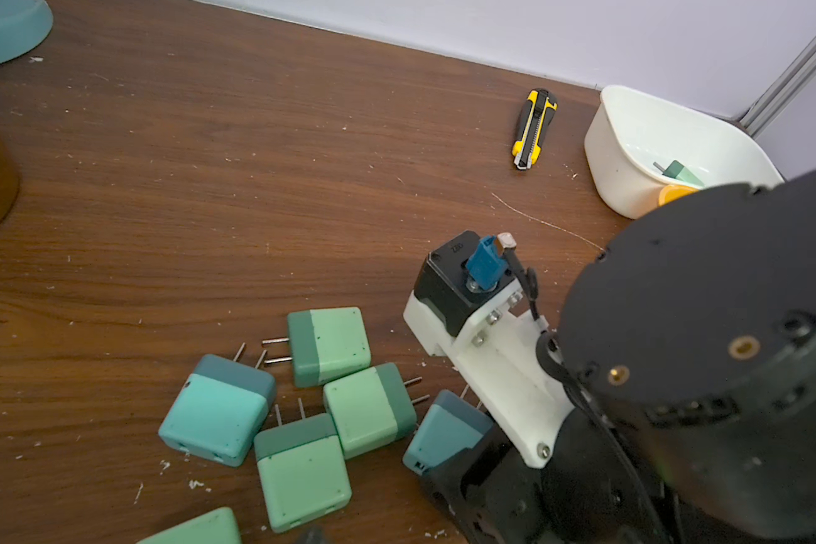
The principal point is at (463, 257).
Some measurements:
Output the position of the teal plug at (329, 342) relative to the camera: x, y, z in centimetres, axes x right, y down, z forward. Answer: [-8.4, 2.7, 26.0]
